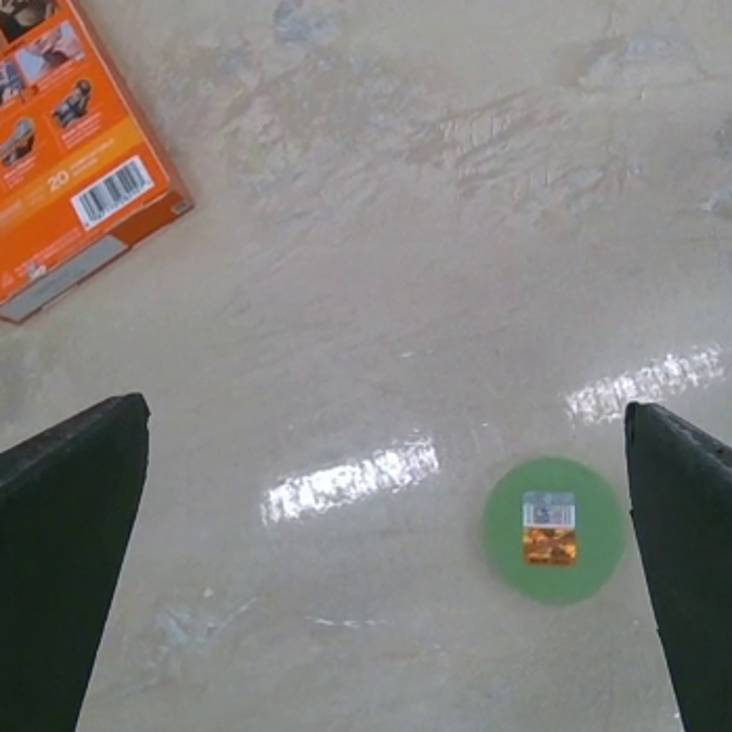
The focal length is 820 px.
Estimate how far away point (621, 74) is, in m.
0.35
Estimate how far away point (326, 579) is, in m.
0.31
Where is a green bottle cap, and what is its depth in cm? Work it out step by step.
Position in the image: (552, 527)
Edges: (503, 478), (605, 580)
Size in pixels = √((605 - 503)² + (580 - 478)²) = 144 px
Real size ≈ 5.0 cm
Depth = focal length · real size / size in pixels = 820 · 5.0 / 144 = 28.5 cm
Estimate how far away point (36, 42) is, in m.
0.38
